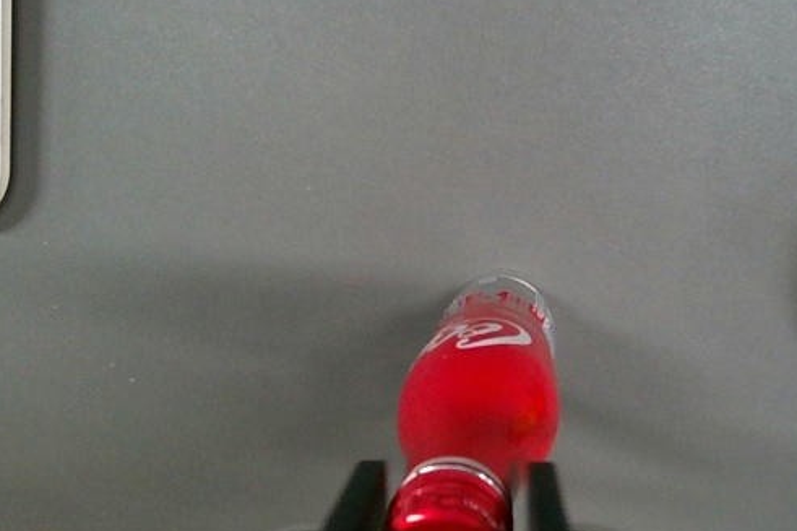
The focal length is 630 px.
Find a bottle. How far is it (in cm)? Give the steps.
Position in the image: (476, 419)
Edges: (399, 436), (546, 457)
Span in the image = √((546 − 399)² + (457 − 436)²) = 148 px
Real span ≈ 4.3 cm
Distance = focal length × real span / span in the image = 630 × 4.3 / 148 = 18.3 cm
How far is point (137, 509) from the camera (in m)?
0.339
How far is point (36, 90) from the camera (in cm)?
29.7
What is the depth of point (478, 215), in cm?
29.4
